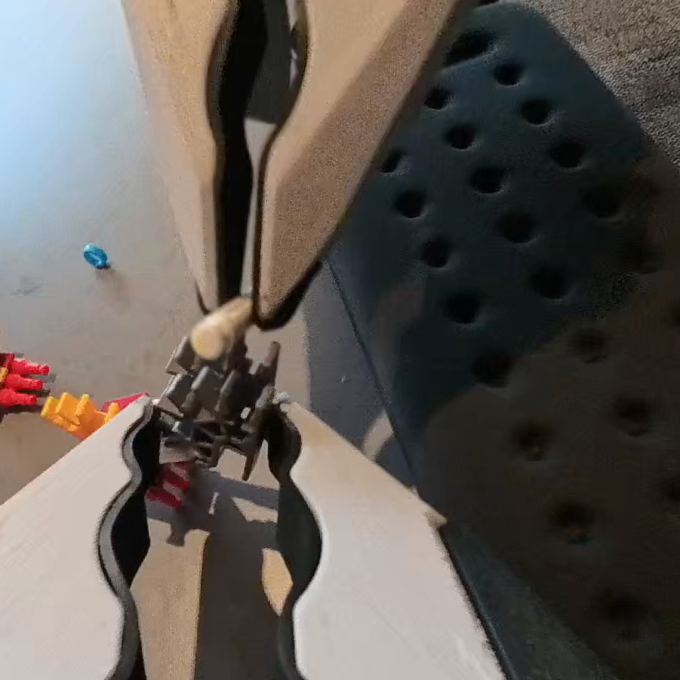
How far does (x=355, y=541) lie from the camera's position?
0.291ft

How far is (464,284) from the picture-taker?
188 millimetres

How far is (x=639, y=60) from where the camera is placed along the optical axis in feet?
4.583

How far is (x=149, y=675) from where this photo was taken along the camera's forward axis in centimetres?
14.7

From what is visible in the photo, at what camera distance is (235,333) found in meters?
0.115

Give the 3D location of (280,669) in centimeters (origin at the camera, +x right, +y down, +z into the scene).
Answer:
(-0.7, 4.0, 6.7)

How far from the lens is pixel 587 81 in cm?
23.3

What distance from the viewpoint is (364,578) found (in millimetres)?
82

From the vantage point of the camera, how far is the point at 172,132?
0.379 feet

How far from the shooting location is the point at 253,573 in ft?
0.535
